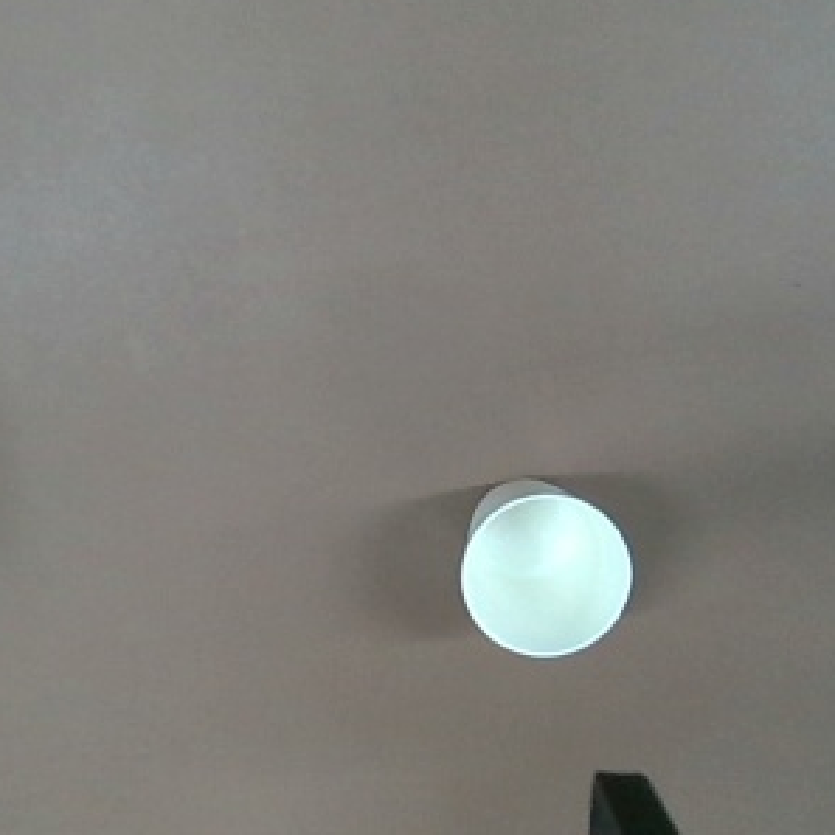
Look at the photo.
(1) How wide is the cup near x=544, y=563, so I know how far to open the claw? No need to be exact.
Solution: Approx. 3 in.
(2) How far is the cup near x=544, y=563 from me, looking through this camera? No need to be exact.
Solution: Approx. 19 in.
